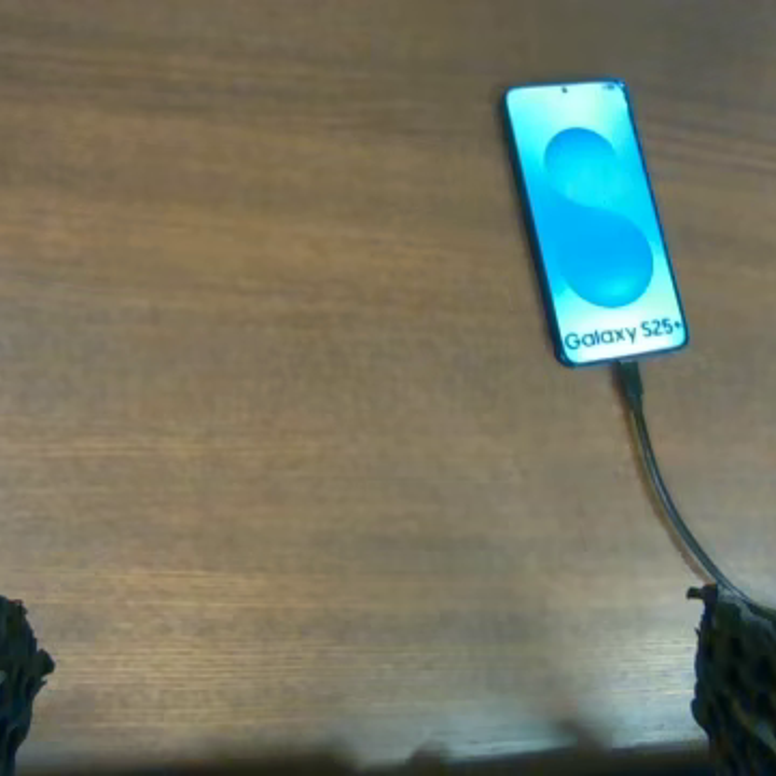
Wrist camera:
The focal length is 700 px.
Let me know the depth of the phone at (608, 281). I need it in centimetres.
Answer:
Maybe 37.1 centimetres.
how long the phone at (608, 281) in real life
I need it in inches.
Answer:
That's around 6.2 inches.
